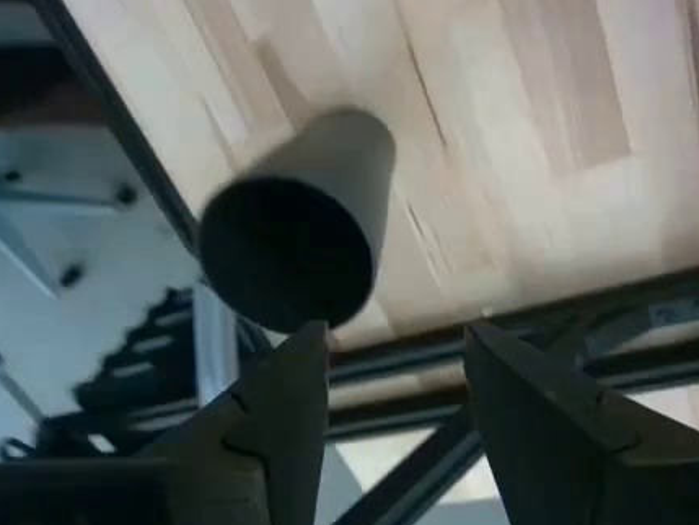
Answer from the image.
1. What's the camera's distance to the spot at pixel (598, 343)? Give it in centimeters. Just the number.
30.8
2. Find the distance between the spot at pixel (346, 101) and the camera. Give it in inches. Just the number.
12.1
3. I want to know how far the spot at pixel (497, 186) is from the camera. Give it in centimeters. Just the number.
31.3
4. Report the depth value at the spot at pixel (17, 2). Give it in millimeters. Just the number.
341
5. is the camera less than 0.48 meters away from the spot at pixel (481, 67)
Yes.
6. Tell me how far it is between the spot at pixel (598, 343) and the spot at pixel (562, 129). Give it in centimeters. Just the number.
12.6
